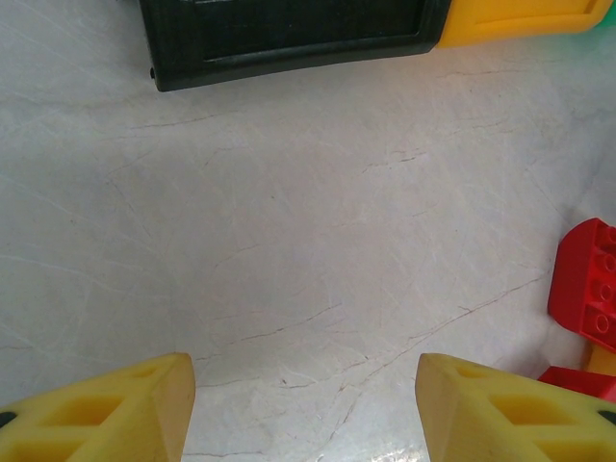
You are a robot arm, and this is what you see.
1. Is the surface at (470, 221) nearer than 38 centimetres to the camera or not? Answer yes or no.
Yes.
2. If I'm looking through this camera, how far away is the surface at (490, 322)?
18.6 centimetres.
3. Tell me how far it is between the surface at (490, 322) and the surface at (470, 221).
5.1 centimetres.
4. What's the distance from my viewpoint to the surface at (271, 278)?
15.2 centimetres.
